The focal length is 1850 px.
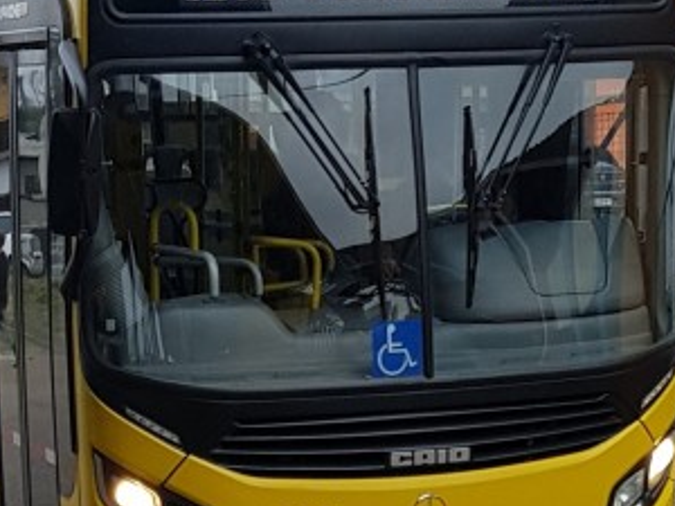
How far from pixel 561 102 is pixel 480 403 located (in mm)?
1158

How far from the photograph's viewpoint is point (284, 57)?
21.2 feet

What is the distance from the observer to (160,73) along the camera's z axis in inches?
251

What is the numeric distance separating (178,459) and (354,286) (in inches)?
34.1

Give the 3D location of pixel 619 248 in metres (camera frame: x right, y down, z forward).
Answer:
(1.05, -0.02, 7.01)

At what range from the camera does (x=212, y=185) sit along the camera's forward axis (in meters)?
6.42

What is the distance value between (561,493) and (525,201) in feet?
3.49

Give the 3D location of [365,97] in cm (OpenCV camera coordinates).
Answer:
(10, -54, 652)

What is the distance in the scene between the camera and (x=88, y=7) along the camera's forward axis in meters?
6.36

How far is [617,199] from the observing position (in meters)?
7.01

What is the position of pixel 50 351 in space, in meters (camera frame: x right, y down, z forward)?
(-1.06, 0.36, 6.75)

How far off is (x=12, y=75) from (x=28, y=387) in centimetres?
124

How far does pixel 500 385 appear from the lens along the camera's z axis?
21.6ft

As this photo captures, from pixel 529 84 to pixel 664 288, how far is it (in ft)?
3.30

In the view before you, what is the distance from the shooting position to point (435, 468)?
21.3ft

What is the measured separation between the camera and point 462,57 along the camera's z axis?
6.63 m

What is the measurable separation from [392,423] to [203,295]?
2.61 feet
